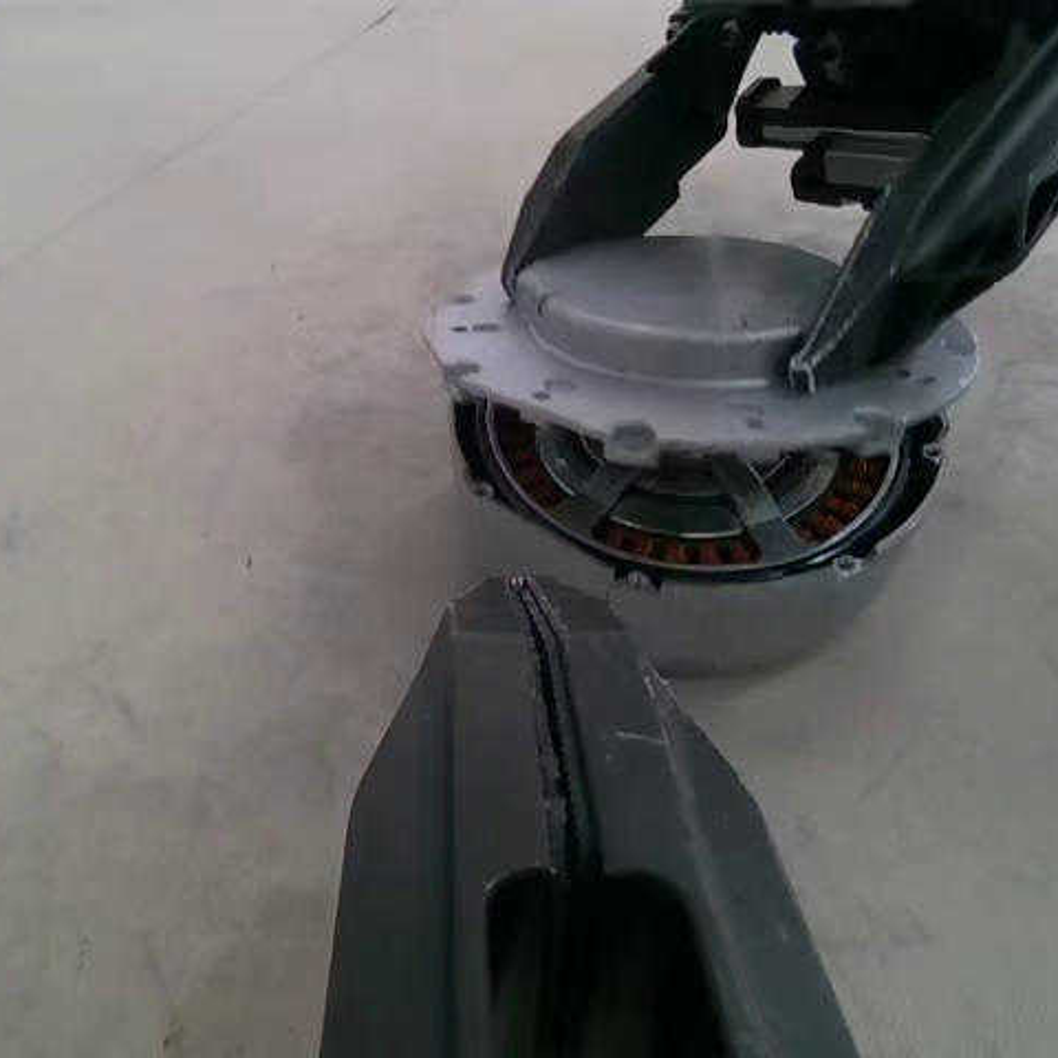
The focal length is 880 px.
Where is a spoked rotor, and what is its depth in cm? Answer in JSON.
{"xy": [695, 488], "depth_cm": 13.3}
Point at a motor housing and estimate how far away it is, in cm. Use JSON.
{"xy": [717, 554], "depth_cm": 12.8}
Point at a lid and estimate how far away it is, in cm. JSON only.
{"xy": [706, 331], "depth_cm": 12.4}
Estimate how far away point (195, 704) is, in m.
0.14
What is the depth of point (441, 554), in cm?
15.2
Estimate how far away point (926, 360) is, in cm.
12.9
